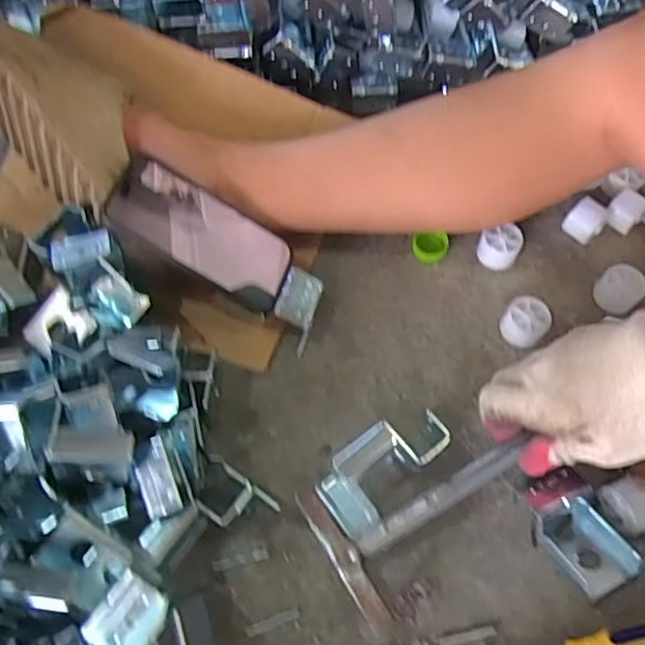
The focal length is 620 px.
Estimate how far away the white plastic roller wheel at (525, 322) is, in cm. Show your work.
Edges: (525, 295), (525, 349)
Real size across the view ~ 4.4 cm
Size in the image = 349 - 295 = 54 px
Distance = focal length * real size / size in the image = 620 * 4.4 / 54 = 50.5 cm
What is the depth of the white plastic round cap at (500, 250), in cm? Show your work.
Edges: (476, 246), (523, 246)
Real size across the view ~ 4.1 cm
Size in the image = 523 - 476 = 47 px
Distance = focal length * real size / size in the image = 620 * 4.1 / 47 = 54.1 cm
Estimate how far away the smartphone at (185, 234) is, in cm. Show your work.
Edges: (116, 186), (284, 282)
Real size across the view ~ 15.1 cm
Size in the image = sqrt((284 - 116)**2 + (282 - 186)**2) = 193 px
Distance = focal length * real size / size in the image = 620 * 15.1 / 193 = 48.5 cm
